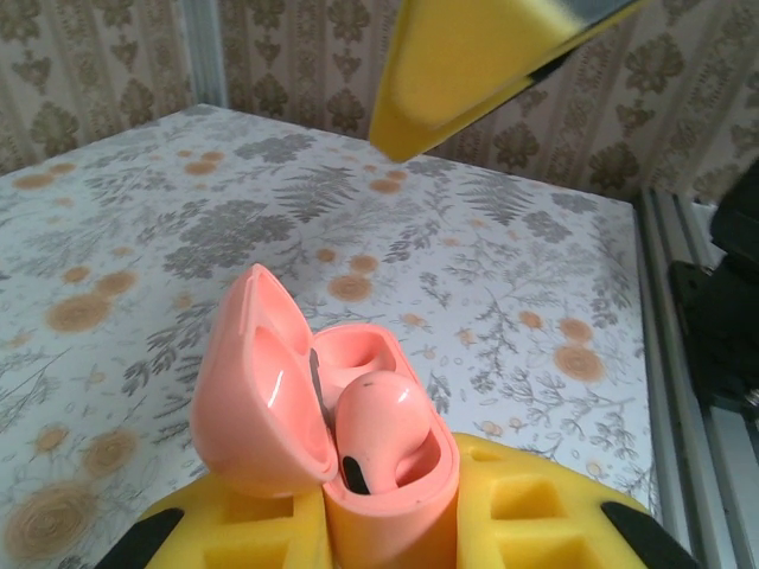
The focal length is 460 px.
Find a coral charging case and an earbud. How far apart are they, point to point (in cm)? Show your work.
Coral charging case: at (262, 438), depth ≈ 5.4 cm
Earbud: at (383, 417), depth ≈ 6.6 cm
Offset across the image ≈ 1.4 cm
Depth offset = 6.6 - 5.4 = 1.2 cm
Distance = sqrt(offset across the image^2 + depth offset^2) = sqrt(1.4^2 + 1.2^2) = 1.8 cm
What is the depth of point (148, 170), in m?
0.575
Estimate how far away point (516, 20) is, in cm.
9.3
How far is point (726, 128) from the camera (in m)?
0.587
